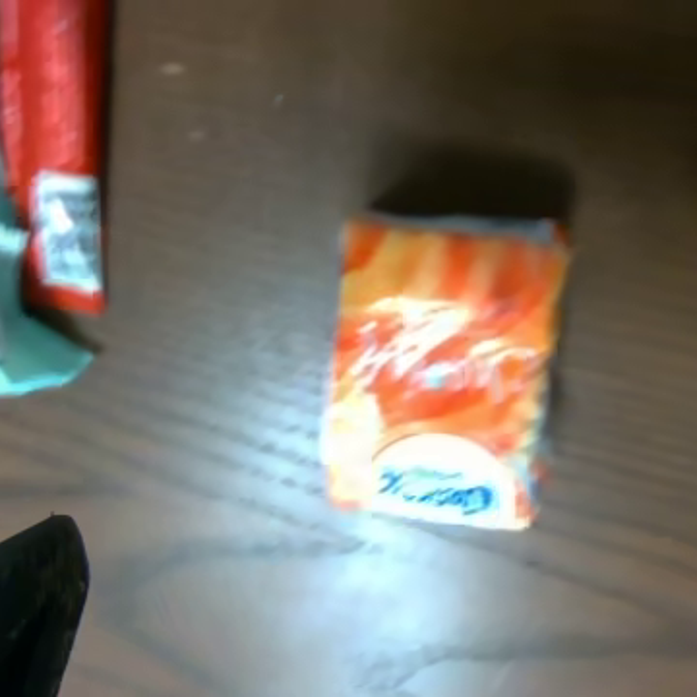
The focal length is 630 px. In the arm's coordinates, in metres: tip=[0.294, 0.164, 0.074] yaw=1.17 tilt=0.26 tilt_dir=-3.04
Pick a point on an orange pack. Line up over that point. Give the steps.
Orange pack: at (452, 281)
Spot straight below the gripper: (428, 446)
Error right in the picture ≈ 0.005 m
Error up in the picture ≈ 0.039 m
Picture right, in the arm's axes = (cos(yaw), sin(yaw)) = (cos(1.17), sin(1.17)) = (0.390, 0.921)
Picture up, in the arm's axes = (-sin(yaw), cos(yaw)) = (-0.921, 0.390)
Move = error right * picture right + error up * picture up = 0.005 * (0.390, 0.921) + 0.039 * (-0.921, 0.390) = (-0.034, 0.020) m
Goal = tip + move = (0.294, 0.164) + (-0.034, 0.020) = (0.260, 0.184) m
Length of the move = sqrt((-0.034)^2 + 0.020^2) = 0.039 m
Lined up already (within 0.02 m)? 0.039 >= 0.02, so no
